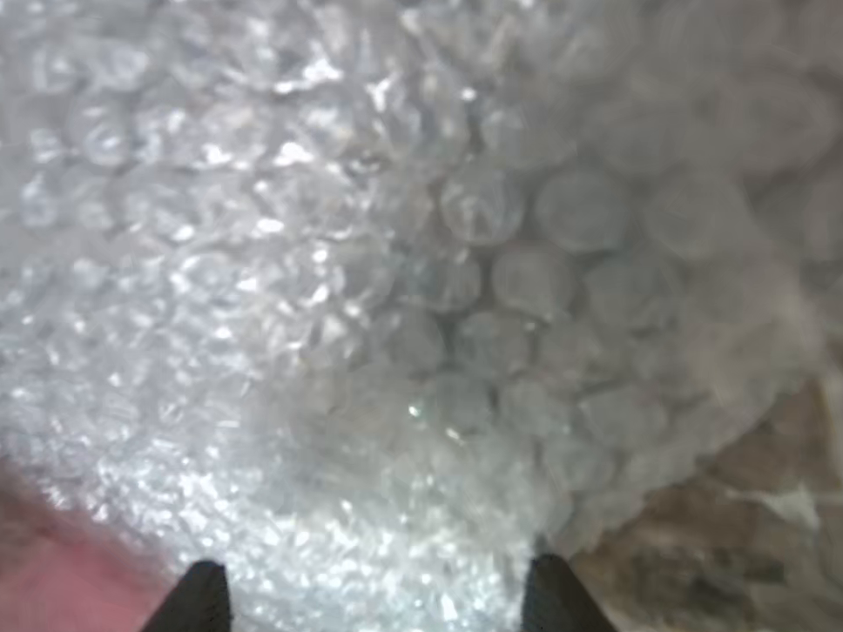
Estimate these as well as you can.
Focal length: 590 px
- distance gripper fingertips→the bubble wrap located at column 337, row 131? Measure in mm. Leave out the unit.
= 69
